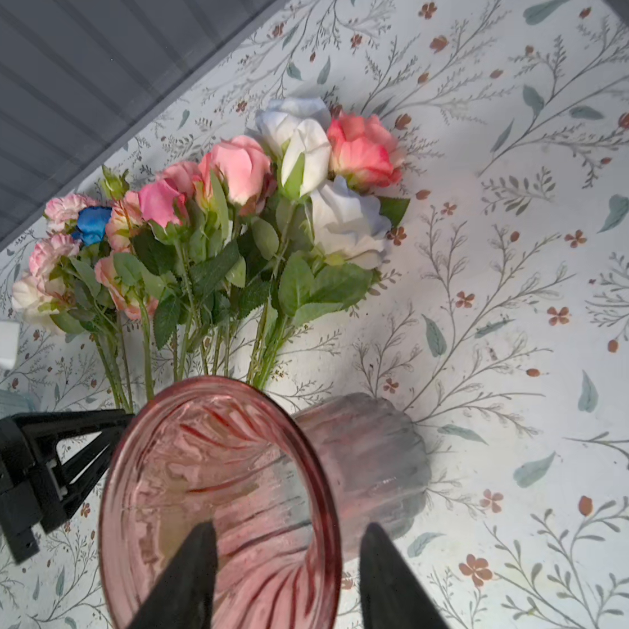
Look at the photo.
is the gripper right of the white rose @ (350, 228)? No
Answer left or right: which side of the pink rose @ (365, 158) is the hand on in the photo? Left
Up or down: which image direction moves the gripper toward the pink rose @ (365, 158)? Up
